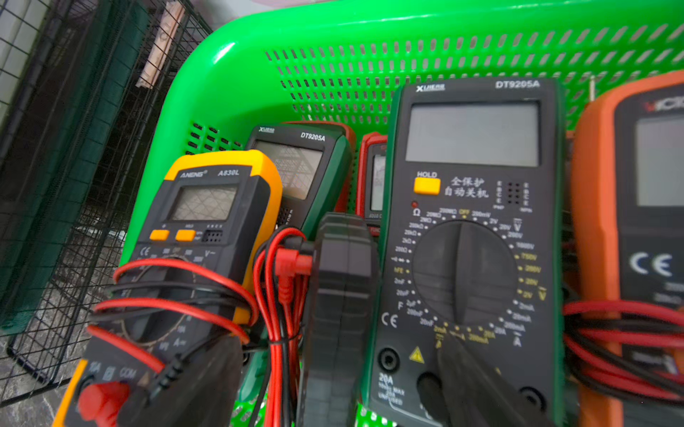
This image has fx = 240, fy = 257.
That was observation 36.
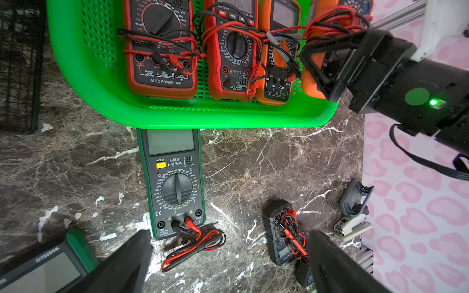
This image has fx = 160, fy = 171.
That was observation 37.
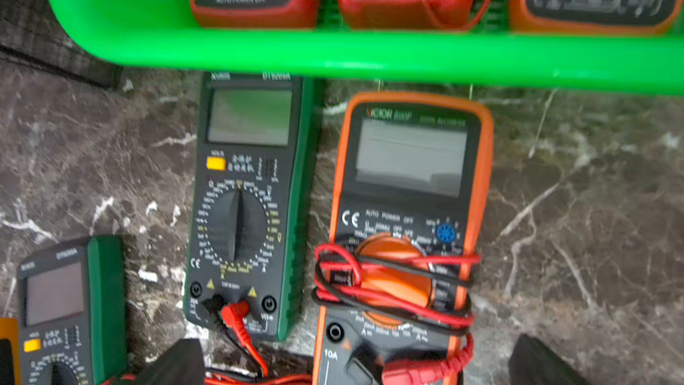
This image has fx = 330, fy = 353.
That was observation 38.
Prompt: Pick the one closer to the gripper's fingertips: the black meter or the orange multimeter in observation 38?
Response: The orange multimeter

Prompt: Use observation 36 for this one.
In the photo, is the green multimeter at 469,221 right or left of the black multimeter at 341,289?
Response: Right

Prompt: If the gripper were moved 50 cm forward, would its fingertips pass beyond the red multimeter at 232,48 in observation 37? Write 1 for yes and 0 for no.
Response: 1

